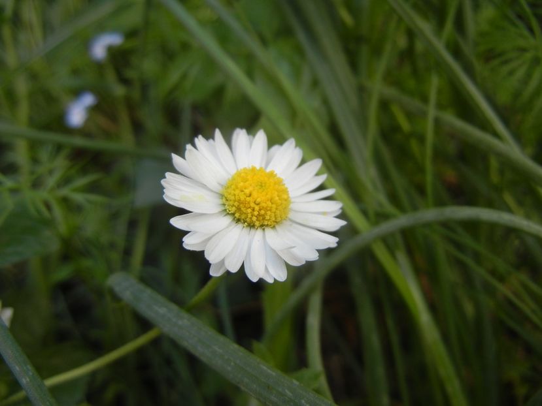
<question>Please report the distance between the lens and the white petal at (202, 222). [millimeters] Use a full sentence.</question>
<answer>The range from the camera to the white petal at (202, 222) is 81 mm.</answer>
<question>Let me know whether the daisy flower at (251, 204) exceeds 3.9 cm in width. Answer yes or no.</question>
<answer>no</answer>
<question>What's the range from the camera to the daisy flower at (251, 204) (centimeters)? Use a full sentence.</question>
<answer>From where the picture was taken, the daisy flower at (251, 204) is about 8.4 cm away.</answer>
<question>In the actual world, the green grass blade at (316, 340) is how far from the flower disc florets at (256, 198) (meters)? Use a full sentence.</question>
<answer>The green grass blade at (316, 340) and the flower disc florets at (256, 198) sit about 0.022 m from each other.</answer>
